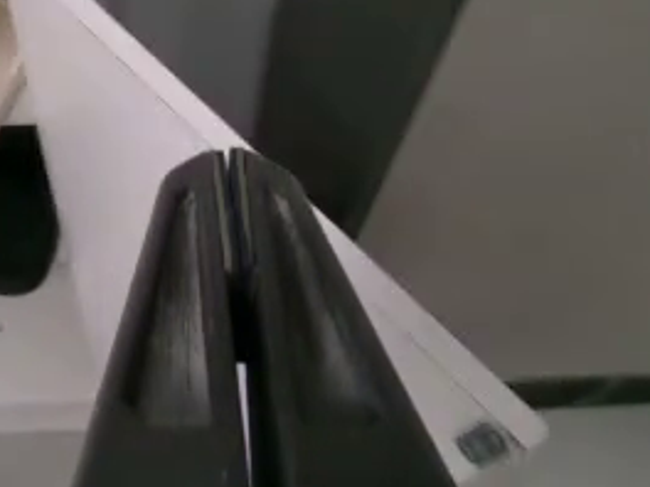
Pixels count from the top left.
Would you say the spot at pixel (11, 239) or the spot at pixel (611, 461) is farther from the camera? spot at pixel (611, 461)
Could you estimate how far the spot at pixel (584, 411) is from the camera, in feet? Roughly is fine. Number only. 4
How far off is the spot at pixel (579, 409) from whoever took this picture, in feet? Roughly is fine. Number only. 4
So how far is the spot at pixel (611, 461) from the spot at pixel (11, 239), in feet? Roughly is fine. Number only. 3
